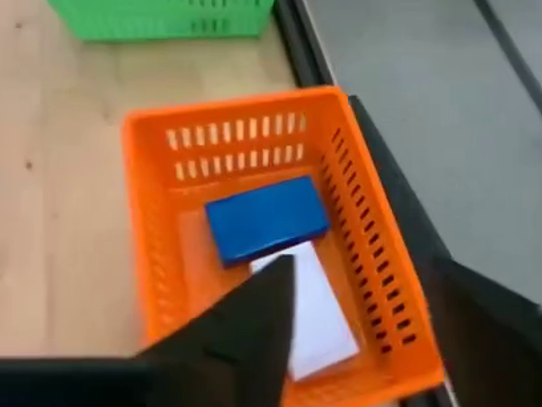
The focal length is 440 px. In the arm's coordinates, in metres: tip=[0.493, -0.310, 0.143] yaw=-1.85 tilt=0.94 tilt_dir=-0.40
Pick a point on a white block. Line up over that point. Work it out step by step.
White block: at (323, 346)
Where the gripper would land: (309, 364)
Offset right in the image ≈ 0.007 m
Offset up in the image ≈ 0.009 m
Image right, in the arm's axes = (cos(yaw), sin(yaw)) = (cos(-1.85), sin(-1.85)) = (-0.276, -0.961)
Image up, in the arm's axes = (-sin(yaw), cos(yaw)) = (0.961, -0.276)
Move = offset right × image right + offset up × image up = 0.007 × (-0.276, -0.961) + 0.009 × (0.961, -0.276) = (0.007, -0.009) m
Goal = tip + move = (0.493, -0.310) + (0.007, -0.009) = (0.500, -0.319) m
Length of the move = √(0.007² + (-0.009)²) = 0.011 m
Lined up already (within 0.02 m)? 0.011 < 0.02, so yes
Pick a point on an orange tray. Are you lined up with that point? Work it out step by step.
Orange tray: at (214, 149)
Where the gripper would land: (309, 364)
Offset right in the image ≈ -0.053 m
Offset up in the image ≈ 0.099 m
Image right, in the arm's axes = (cos(yaw), sin(yaw)) = (cos(-1.85), sin(-1.85)) = (-0.276, -0.961)
Image up, in the arm's axes = (-sin(yaw), cos(yaw)) = (0.961, -0.276)
Move = offset right × image right + offset up × image up = -0.053 × (-0.276, -0.961) + 0.099 × (0.961, -0.276) = (0.110, 0.024) m
Goal = tip + move = (0.493, -0.310) + (0.110, 0.024) = (0.603, -0.286) m
Length of the move = √(0.110² + 0.024²) = 0.113 m
Lined up (within 0.02 m)? 0.113 ≥ 0.02, so no
